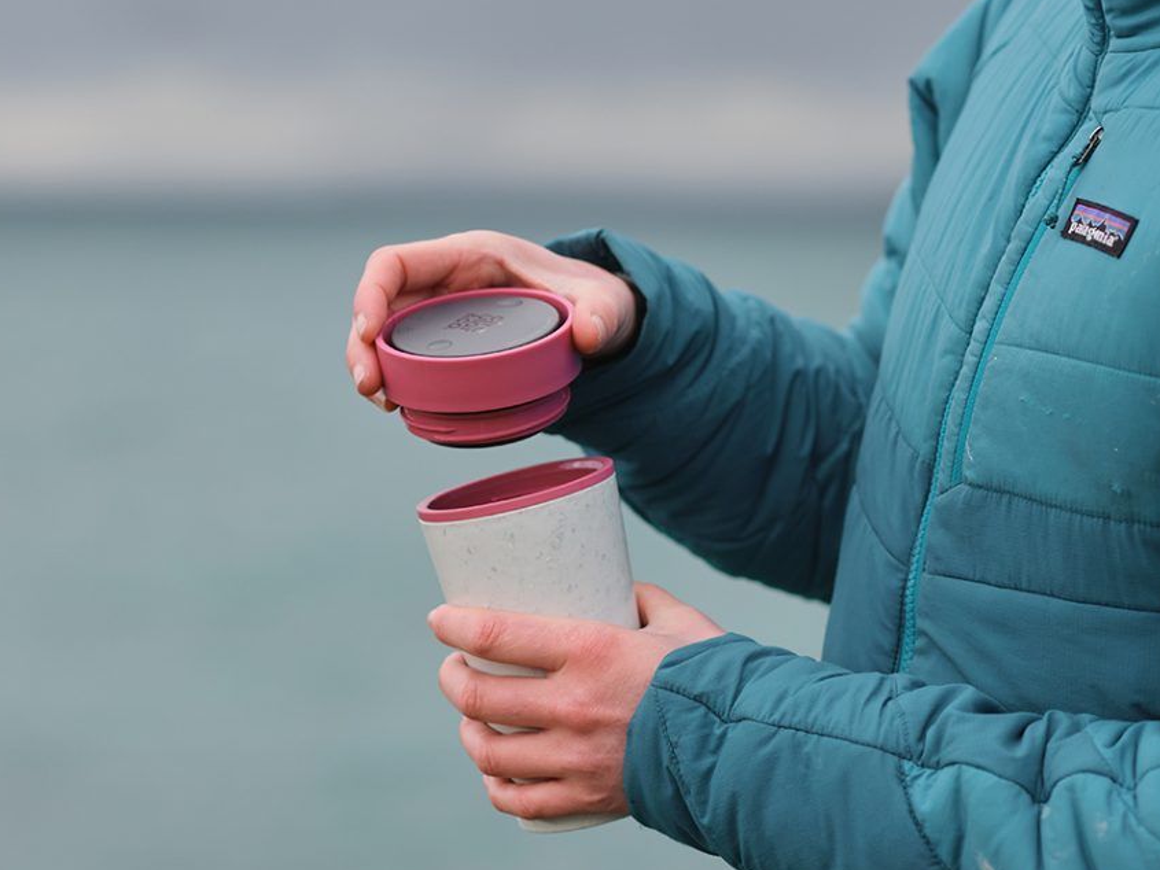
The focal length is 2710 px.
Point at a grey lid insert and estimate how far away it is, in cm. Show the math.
Position in the image: (475, 327)
Edges: (391, 336), (562, 314)
Apparent size = √((562 − 391)² + (336 − 314)²) = 172 px
Actual size ≈ 8.1 cm
Distance = focal length × actual size ÷ apparent size = 2710 × 8.1 ÷ 172 = 127.6 cm
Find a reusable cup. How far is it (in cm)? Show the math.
Position in the image: (534, 556)
Edges: (518, 468), (590, 825)
Apparent size = √((590 − 518)² + (825 − 468)²) = 364 px
Actual size ≈ 16.4 cm
Distance = focal length × actual size ÷ apparent size = 2710 × 16.4 ÷ 364 = 122.1 cm
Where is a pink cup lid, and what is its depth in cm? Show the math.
Position in the image: (479, 364)
Edges: (383, 378), (575, 351)
Apparent size = √((575 − 383)² + (378 − 351)²) = 194 px
Actual size ≈ 9.0 cm
Distance = focal length × actual size ÷ apparent size = 2710 × 9.0 ÷ 194 = 125.7 cm
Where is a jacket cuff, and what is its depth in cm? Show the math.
Position in the image: (656, 738)
Edges: (645, 825), (710, 640)
Apparent size = √((710 − 645)² + (825 − 640)²) = 196 px
Actual size ≈ 8.3 cm
Distance = focal length × actual size ÷ apparent size = 2710 × 8.3 ÷ 196 = 114.8 cm
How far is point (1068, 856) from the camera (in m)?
1.053
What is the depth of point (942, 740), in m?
1.095
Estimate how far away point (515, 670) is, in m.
1.210
